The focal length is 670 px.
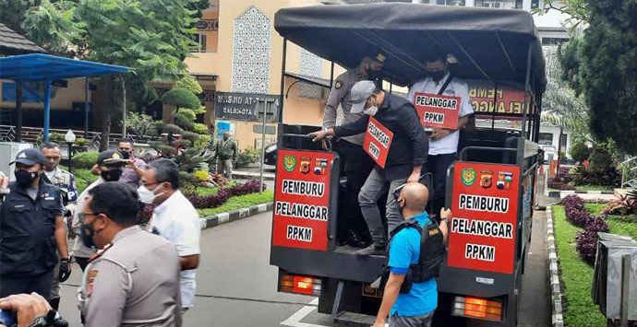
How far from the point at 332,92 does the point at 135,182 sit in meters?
2.00

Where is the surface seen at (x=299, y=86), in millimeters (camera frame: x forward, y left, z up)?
(29844, 844, 3460)

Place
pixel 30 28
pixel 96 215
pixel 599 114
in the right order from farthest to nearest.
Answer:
pixel 30 28, pixel 599 114, pixel 96 215

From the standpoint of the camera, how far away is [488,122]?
31.9 feet

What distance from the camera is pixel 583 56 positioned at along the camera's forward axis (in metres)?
8.70

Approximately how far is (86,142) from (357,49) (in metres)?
17.9

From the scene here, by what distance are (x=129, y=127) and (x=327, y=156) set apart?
24721 millimetres

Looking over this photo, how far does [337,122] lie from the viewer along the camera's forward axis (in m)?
6.89

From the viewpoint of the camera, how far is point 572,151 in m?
27.4

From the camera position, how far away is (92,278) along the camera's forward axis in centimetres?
252

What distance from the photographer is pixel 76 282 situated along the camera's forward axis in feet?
25.3

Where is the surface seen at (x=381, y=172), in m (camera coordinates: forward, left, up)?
(5.38, -0.51, -0.07)

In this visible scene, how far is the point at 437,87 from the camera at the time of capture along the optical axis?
20.5 feet

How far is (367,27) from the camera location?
5195mm

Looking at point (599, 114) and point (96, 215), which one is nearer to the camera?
point (96, 215)

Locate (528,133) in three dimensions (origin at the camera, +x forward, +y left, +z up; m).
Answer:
(8.20, -2.58, 0.37)

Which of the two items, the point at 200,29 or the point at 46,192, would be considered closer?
the point at 46,192

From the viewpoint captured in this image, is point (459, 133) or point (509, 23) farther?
point (459, 133)

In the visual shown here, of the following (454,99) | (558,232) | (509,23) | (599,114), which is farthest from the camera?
(558,232)

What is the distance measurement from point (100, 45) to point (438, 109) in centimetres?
1781

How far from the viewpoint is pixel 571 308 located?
6715 mm

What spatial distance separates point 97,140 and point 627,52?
75.3 ft

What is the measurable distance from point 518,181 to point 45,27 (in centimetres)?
1812
